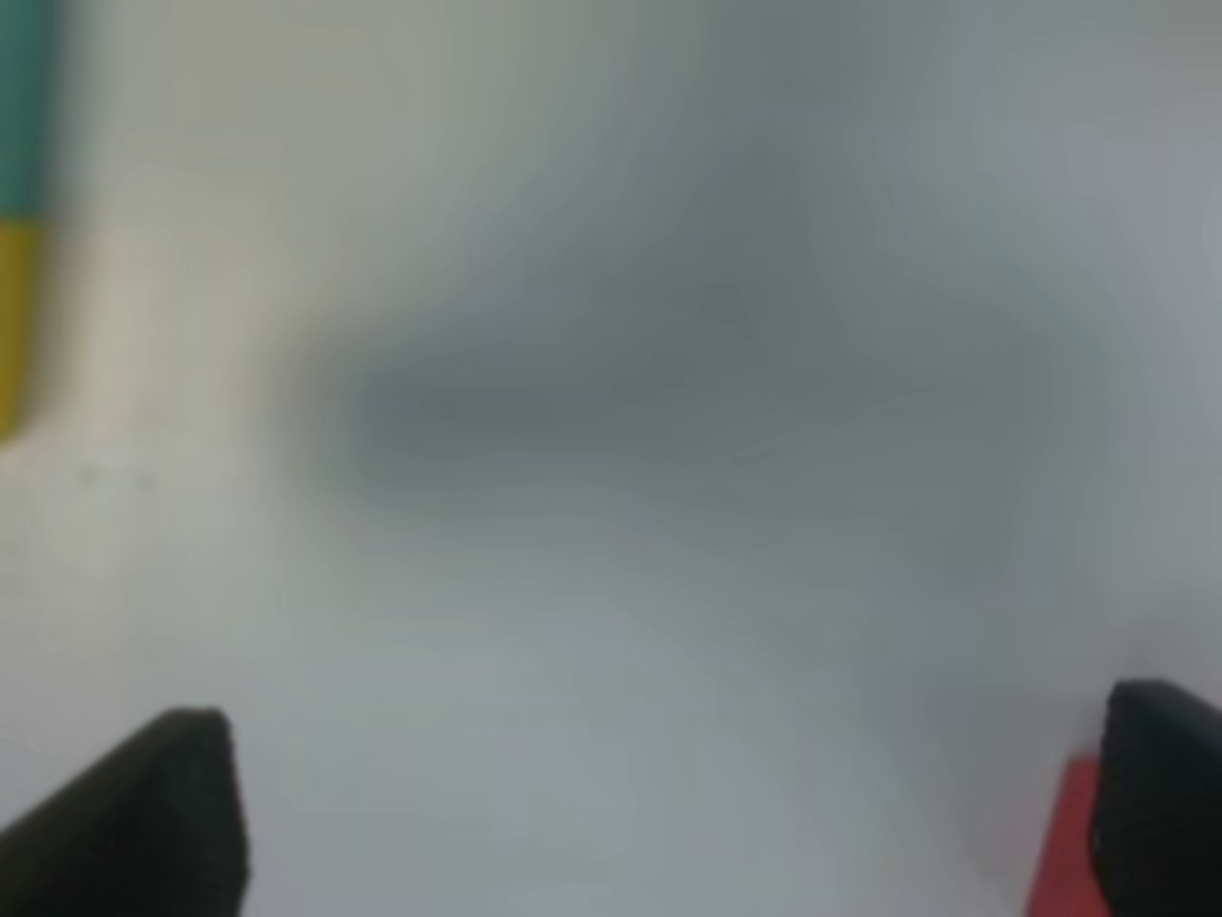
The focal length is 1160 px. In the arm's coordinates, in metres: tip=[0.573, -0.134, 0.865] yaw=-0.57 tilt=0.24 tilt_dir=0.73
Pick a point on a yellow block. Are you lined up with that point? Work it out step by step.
Yellow block: at (20, 234)
Spot straight below the gripper: (574, 529)
Error right in the picture ≈ -0.092 m
Error up in the picture ≈ 0.053 m
Picture right, in the arm's axes = (cos(yaw), sin(yaw)) = (cos(-0.57), sin(-0.57)) = (0.842, -0.540)
Picture up, in the arm's axes = (-sin(yaw), cos(yaw)) = (0.540, 0.842)
Move = error right * picture right + error up * picture up = -0.092 * (0.842, -0.540) + 0.053 * (0.540, 0.842) = (-0.049, 0.094) m
New position = tip + move = (0.573, -0.134) + (-0.049, 0.094) = (0.524, -0.040) m
Distance to move = sqrt((-0.049)^2 + 0.094^2) = 0.106 m
Lined up (within 0.02 m)? 0.106 >= 0.02, so no
